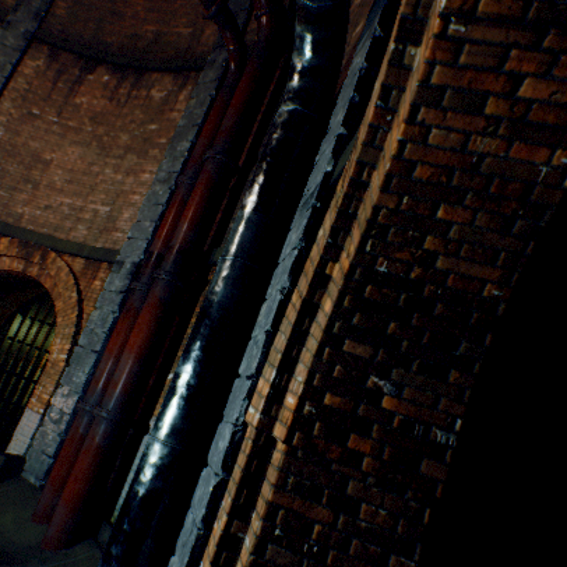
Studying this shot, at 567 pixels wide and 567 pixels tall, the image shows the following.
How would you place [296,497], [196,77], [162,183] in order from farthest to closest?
[196,77]
[162,183]
[296,497]

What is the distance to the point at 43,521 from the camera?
232 inches

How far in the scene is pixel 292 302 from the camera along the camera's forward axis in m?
3.13

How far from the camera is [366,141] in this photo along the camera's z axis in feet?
7.93

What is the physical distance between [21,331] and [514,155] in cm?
1314

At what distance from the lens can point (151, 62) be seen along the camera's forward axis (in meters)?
11.1

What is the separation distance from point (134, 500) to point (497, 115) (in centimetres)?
407

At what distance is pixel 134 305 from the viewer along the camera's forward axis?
7.04 meters

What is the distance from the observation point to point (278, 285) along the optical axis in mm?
3888

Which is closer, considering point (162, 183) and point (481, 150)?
point (481, 150)

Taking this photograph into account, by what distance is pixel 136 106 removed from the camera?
10.8 metres

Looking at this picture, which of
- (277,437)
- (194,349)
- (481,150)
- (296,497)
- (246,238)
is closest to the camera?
(481,150)

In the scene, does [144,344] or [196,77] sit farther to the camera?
[196,77]

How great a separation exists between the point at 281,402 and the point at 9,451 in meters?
7.59

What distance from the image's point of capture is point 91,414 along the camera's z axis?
21.0 ft

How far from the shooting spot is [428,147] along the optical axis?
6.77 feet

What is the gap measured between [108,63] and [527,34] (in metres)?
11.9

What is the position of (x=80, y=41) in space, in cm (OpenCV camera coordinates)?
(-519, -607, 1156)

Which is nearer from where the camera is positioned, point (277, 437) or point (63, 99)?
point (277, 437)

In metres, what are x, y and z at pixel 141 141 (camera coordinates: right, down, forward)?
(-3.26, -3.17, 10.27)

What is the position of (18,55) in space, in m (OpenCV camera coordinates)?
(-6.45, -5.48, 10.94)

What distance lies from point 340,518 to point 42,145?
1114 cm

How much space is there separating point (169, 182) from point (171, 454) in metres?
6.21
